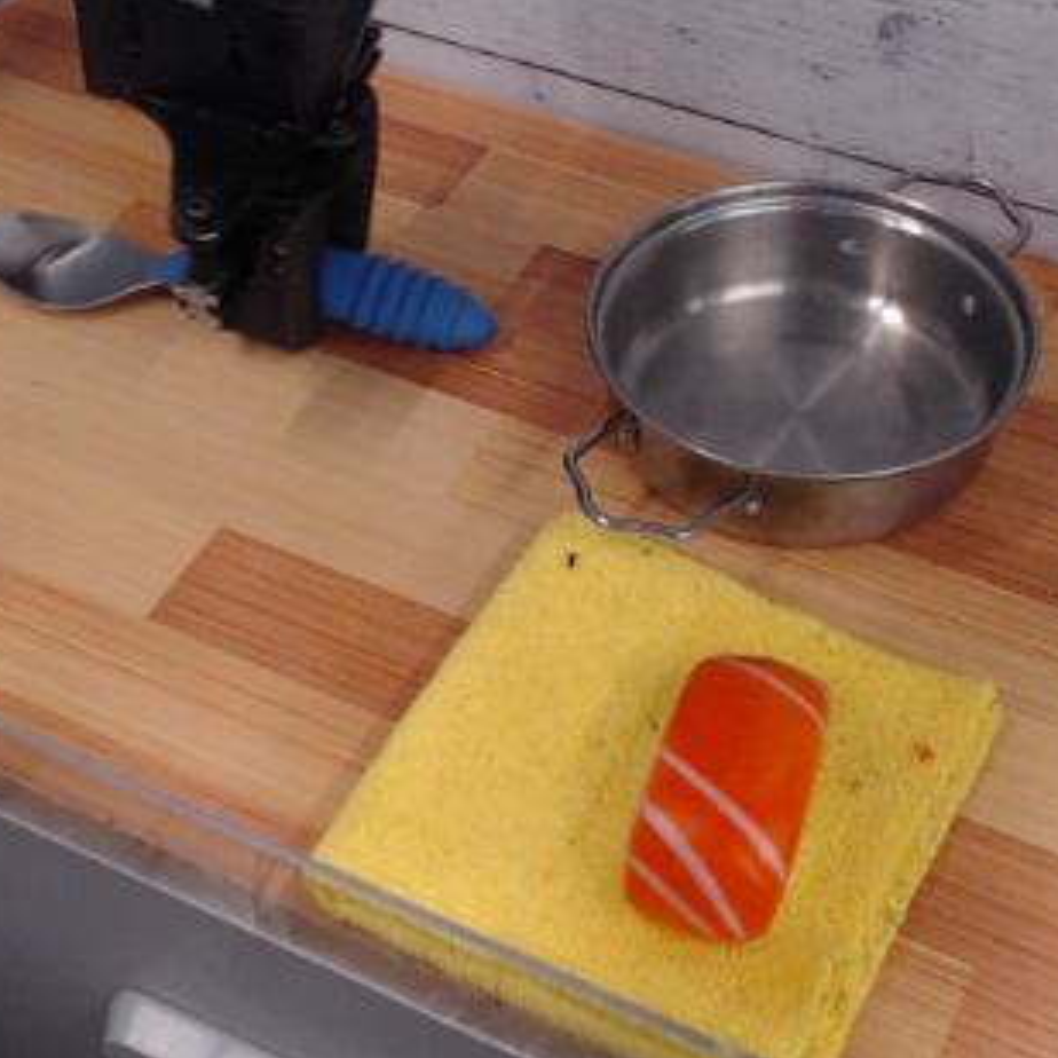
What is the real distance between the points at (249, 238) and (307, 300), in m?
0.03
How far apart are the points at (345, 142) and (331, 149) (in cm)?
0.5
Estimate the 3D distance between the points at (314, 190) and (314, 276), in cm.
3.6
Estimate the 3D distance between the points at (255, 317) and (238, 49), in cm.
7.6
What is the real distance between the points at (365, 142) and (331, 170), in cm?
1.4
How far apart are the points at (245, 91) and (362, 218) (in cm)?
6.8
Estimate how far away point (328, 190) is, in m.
0.52
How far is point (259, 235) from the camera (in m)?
0.47
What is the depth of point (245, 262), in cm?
46.6
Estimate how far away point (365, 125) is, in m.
0.50
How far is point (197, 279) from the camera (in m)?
0.46
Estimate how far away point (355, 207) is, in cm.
51.7
